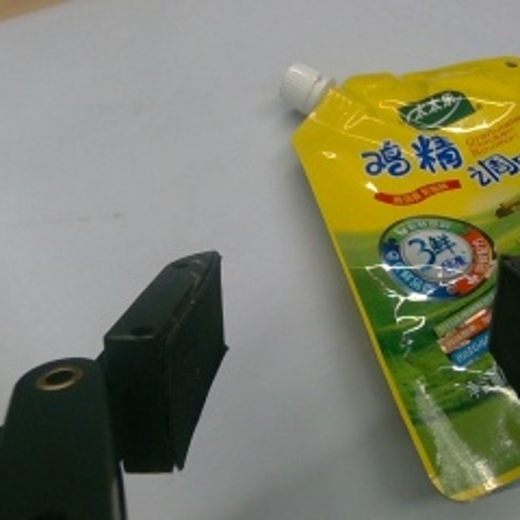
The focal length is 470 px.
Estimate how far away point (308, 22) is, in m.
0.286
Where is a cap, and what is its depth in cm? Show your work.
Location: (304, 85)
Opposite edges: (289, 105), (314, 69)
Size in the image = sqrt((314 - 289)^2 + (105 - 69)^2) = 44 px
Physical size ≈ 2.1 cm
Distance from the camera = focal length * physical size / size in the image = 470 * 2.1 / 44 = 22.4 cm
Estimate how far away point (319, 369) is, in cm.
16.4
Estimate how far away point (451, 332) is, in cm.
15.0
